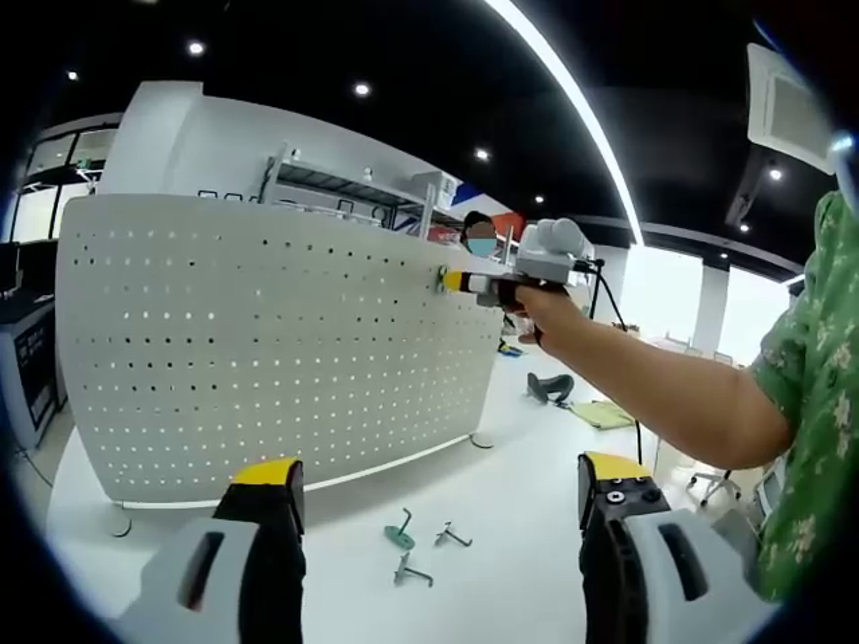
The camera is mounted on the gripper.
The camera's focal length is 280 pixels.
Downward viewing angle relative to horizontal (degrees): 9
